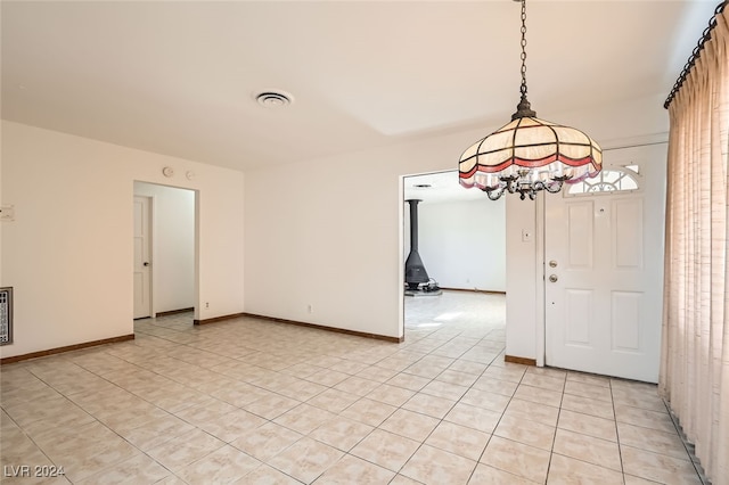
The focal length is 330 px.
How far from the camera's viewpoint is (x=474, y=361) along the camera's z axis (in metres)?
3.55

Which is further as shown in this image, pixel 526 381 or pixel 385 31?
pixel 526 381

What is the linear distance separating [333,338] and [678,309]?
3451mm

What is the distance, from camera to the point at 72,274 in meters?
3.86

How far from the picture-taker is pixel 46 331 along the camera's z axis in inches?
144

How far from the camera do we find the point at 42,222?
144 inches

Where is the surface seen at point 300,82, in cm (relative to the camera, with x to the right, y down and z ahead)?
(-51, -126, 263)

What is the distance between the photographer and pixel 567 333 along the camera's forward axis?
3264 millimetres

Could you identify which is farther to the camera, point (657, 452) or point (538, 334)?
point (538, 334)

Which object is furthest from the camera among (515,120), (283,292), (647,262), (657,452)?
(283,292)

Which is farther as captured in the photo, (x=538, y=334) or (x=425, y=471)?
(x=538, y=334)

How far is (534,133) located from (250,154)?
408cm

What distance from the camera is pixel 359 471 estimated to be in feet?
5.95

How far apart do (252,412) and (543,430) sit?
2030 mm

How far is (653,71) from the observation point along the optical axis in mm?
2461

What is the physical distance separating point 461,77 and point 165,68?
7.25 feet

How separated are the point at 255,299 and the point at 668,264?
527cm

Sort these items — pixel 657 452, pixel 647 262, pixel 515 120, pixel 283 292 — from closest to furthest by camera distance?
pixel 515 120 < pixel 657 452 < pixel 647 262 < pixel 283 292

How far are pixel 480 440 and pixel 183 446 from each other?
183cm

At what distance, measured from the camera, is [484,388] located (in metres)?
2.87

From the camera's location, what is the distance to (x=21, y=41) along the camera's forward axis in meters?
2.11

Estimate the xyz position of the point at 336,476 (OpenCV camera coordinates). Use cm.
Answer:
(-15, 125, 178)

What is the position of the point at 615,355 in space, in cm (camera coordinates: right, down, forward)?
(230, 104, 305)
